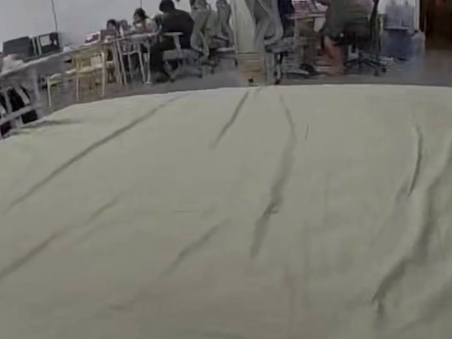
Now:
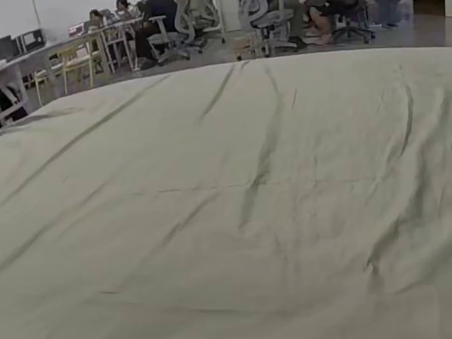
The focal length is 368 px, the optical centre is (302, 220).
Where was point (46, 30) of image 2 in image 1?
[63, 34]
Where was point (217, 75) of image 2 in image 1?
[232, 99]
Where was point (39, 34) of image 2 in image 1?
[55, 37]
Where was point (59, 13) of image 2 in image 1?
[77, 19]
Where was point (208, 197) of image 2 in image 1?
[220, 221]
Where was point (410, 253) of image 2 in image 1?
[415, 291]
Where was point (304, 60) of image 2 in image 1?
[318, 91]
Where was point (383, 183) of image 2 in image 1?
[391, 221]
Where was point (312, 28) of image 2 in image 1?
[324, 56]
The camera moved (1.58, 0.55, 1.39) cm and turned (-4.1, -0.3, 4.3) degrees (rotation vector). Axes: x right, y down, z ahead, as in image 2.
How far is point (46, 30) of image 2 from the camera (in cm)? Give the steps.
In image 1: (63, 34)
Lens distortion: too large to triangulate
Estimated depth: about 634.1 cm
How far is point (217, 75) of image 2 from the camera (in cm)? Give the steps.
In image 1: (232, 99)
Lens distortion: too large to triangulate
Estimated depth: about 111.4 cm
